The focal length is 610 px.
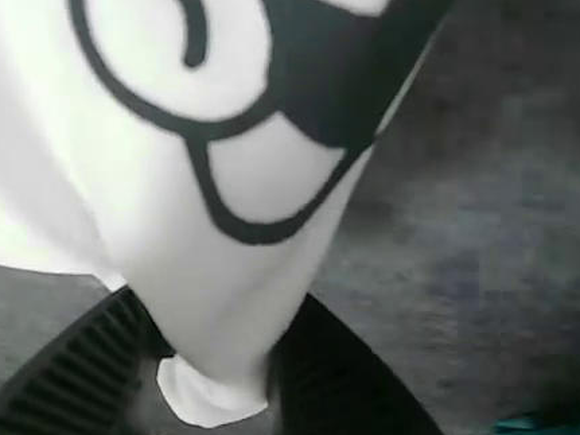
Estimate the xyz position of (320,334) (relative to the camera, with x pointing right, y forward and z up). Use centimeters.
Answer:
(0.5, 10.9, -2.1)

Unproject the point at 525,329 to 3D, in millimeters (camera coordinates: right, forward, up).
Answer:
(65, 175, -31)

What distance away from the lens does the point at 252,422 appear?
23.5cm

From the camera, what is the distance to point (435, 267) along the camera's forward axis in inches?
6.28

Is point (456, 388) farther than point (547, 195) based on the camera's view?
Yes

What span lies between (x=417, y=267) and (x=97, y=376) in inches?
3.61

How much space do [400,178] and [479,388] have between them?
95mm

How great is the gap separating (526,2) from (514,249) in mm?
66

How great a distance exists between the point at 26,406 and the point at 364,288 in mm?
102

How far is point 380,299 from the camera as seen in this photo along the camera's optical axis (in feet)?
0.564

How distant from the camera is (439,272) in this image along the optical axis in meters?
0.161

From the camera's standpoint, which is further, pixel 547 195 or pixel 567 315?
pixel 567 315

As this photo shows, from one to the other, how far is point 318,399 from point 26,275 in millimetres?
122

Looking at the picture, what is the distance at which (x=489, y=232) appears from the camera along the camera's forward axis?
14.8 centimetres

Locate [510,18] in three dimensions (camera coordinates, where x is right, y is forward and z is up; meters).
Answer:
(0.039, 0.108, 0.035)

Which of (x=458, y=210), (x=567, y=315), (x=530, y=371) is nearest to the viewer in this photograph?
(x=458, y=210)

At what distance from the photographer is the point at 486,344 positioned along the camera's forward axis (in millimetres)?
182

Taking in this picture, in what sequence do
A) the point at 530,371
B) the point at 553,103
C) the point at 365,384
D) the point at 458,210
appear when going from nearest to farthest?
the point at 365,384 → the point at 553,103 → the point at 458,210 → the point at 530,371

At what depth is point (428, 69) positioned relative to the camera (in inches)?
4.59

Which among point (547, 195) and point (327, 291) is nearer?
point (547, 195)

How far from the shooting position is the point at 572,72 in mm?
114

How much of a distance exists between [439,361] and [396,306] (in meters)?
0.031

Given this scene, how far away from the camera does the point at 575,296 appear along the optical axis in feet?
0.532
